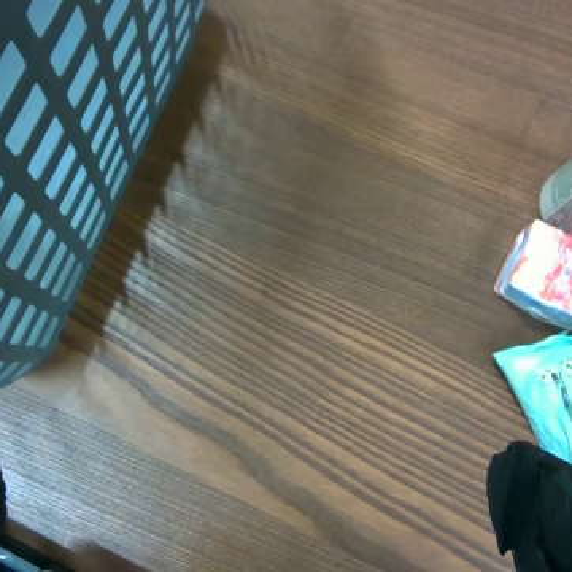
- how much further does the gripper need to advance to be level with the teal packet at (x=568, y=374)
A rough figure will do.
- Approximately 200 millimeters.
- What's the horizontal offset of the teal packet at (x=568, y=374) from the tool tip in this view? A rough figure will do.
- 202 millimeters to the right.
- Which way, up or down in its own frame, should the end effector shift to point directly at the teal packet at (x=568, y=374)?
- Down.
